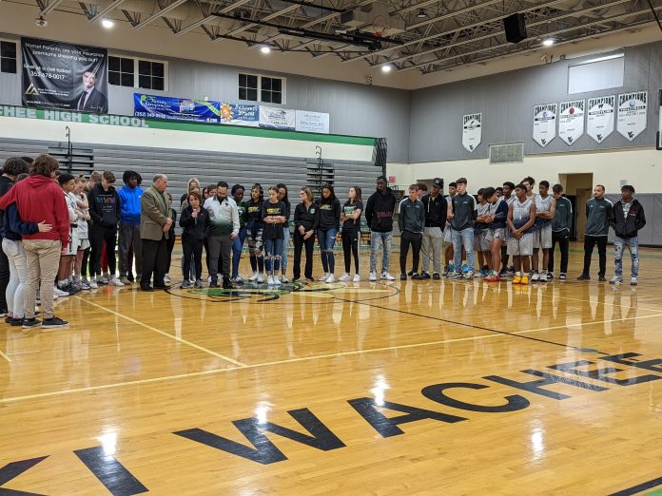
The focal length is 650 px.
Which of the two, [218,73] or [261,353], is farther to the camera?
[218,73]

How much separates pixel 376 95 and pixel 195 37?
7964 mm

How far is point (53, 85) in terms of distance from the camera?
19328mm

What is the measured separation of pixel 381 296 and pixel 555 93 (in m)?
16.7

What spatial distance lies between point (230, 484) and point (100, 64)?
1976 centimetres

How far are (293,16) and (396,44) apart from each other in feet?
12.9

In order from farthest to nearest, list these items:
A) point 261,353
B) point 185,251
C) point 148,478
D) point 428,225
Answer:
point 428,225 → point 185,251 → point 261,353 → point 148,478

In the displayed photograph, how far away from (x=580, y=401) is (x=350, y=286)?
224 inches

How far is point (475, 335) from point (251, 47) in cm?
1776

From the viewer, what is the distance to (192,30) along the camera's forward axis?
2164 centimetres

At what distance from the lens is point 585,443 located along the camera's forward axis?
3.22 m

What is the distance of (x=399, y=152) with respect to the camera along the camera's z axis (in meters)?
27.7

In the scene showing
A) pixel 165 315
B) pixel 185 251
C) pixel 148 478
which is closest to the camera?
pixel 148 478

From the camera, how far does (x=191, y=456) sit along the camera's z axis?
117 inches

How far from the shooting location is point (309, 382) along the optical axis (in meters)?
4.27

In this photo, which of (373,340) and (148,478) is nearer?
(148,478)

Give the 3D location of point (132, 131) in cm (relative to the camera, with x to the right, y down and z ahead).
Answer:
(-626, -368, 2067)

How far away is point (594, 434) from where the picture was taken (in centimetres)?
335

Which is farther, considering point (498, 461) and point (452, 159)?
point (452, 159)

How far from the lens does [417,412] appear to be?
366cm

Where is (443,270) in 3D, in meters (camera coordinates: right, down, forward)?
(2.08, 0.41, 12.06)

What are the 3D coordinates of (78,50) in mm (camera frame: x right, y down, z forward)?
(-7573, -5919, 19625)

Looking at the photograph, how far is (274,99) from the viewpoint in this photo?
23.9 metres
